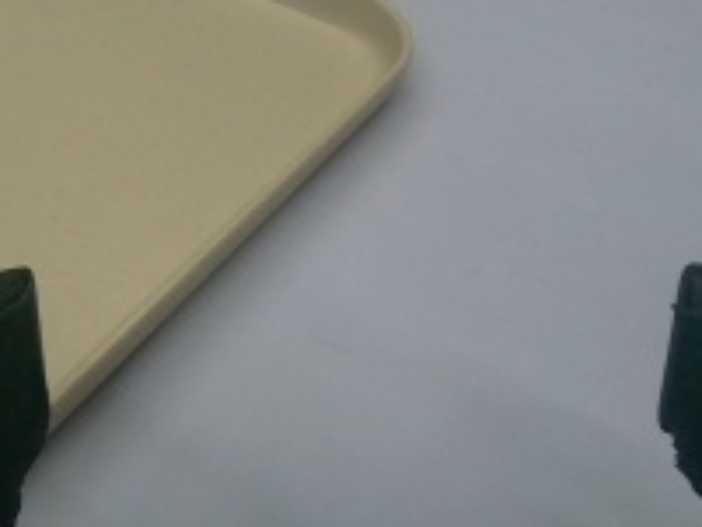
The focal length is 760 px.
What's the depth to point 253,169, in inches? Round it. 8 in
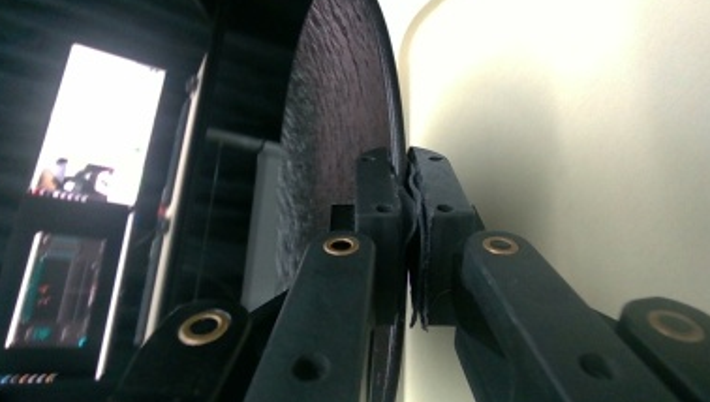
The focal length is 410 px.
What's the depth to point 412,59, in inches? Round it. 14 in
